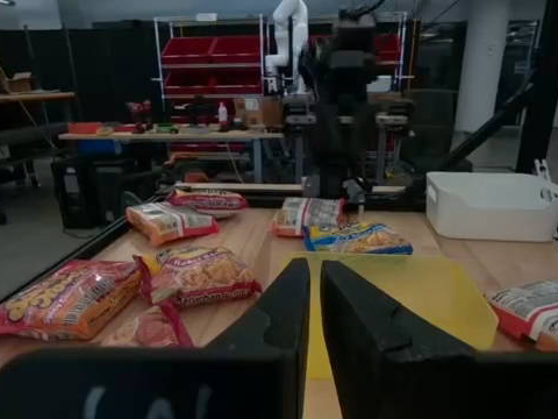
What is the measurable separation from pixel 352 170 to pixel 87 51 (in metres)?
4.24

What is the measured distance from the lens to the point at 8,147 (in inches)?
138.86

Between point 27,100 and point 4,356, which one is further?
point 27,100

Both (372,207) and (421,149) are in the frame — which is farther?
(421,149)

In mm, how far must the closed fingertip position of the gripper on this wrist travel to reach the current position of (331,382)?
248

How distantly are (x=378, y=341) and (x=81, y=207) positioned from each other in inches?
130.72

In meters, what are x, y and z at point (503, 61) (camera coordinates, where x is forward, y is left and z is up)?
(4.531, -2.750, 1.812)

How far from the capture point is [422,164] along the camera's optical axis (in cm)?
331.2

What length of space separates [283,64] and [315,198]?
2.22 meters

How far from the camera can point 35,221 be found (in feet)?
10.40

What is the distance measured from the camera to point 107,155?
305.8 cm

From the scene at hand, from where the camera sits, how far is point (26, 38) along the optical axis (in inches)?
158.25

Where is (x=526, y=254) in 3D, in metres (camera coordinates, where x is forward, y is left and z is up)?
(0.550, -0.368, -0.067)

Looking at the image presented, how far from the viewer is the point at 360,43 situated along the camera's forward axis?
0.53 m

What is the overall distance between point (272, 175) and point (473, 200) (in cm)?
272.5

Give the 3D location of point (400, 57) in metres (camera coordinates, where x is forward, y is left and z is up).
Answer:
(4.532, -1.472, 1.837)

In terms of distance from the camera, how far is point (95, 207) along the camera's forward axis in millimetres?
3004

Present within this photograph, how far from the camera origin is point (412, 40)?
464.7 cm

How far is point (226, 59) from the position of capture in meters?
3.77

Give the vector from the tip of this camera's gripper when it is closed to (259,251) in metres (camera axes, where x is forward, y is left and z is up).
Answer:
(0.465, 0.041, -0.044)

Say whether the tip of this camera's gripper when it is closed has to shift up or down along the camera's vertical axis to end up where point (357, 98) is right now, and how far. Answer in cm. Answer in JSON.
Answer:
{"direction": "up", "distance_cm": 17.7}

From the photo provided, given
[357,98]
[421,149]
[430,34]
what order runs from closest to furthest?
[357,98] → [421,149] → [430,34]

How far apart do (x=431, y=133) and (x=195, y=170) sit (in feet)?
6.97

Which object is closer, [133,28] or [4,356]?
[4,356]

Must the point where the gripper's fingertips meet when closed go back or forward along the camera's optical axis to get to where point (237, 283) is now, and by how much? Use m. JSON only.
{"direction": "forward", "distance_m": 0.329}

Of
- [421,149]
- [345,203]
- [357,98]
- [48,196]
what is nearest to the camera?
[357,98]

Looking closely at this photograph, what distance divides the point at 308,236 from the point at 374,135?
0.594 feet
